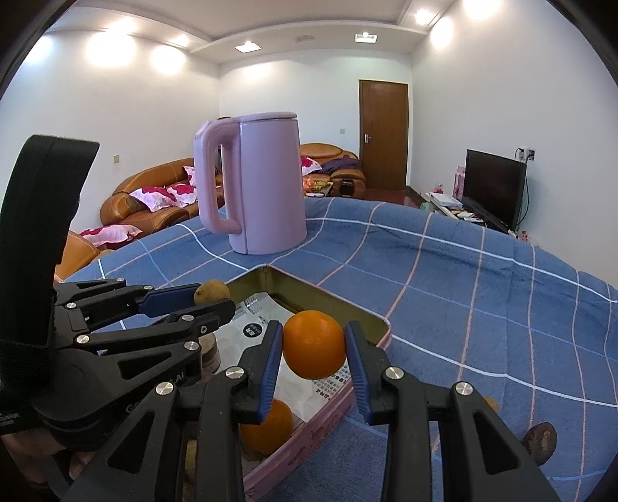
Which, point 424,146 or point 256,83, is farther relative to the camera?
point 256,83

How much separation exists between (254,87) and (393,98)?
8.145ft

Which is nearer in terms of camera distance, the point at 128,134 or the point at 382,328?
the point at 382,328

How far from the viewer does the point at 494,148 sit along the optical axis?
51.39 inches

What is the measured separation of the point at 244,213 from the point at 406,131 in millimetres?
4263

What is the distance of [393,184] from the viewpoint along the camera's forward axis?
13.038 ft

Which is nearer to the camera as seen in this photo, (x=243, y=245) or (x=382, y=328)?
(x=382, y=328)

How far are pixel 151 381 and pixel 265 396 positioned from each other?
45 mm

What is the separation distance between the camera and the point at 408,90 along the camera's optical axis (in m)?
3.055

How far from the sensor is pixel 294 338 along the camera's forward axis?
11.1cm

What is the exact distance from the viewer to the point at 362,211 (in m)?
0.377

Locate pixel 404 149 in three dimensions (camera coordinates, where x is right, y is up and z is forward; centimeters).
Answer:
(164.6, 207.4, 363.0)

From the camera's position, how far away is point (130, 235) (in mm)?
1157

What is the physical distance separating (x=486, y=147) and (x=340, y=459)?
2271 mm

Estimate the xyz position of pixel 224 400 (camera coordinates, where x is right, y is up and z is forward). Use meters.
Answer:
(-0.027, -0.042, 0.061)

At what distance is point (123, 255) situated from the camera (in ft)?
1.017

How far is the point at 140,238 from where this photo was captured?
1351mm
